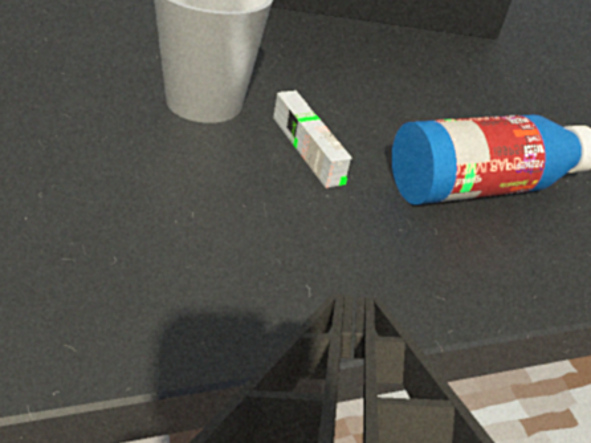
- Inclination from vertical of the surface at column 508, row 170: 17°
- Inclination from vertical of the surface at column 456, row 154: 46°
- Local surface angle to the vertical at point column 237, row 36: 8°
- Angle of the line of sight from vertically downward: 49°
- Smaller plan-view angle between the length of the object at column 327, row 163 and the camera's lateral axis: 65°
